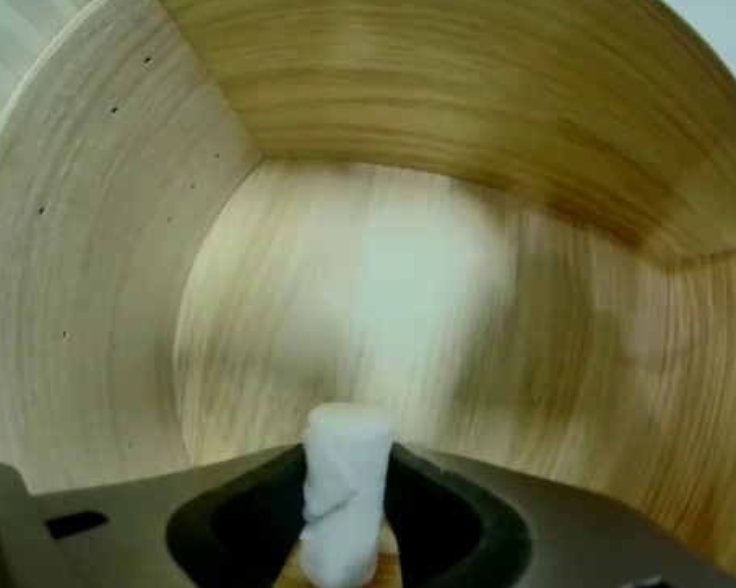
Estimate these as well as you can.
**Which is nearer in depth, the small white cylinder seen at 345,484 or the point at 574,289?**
The small white cylinder seen at 345,484

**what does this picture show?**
A gripper holding a white cylinder over the inside of an empty wooden box or drawer.

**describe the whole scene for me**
The camera looks down into a wooden box or drawer with light wood-grain sides and a bright glare on its bottom. At the lower edge, a gripper with black fingertips holds a white cylindrical object. Nothing else is visible inside the box.

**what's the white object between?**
the black gripper fingertips

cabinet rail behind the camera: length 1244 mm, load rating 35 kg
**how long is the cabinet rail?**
The cabinet rail is 1244 mm long.

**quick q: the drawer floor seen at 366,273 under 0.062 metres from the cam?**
No

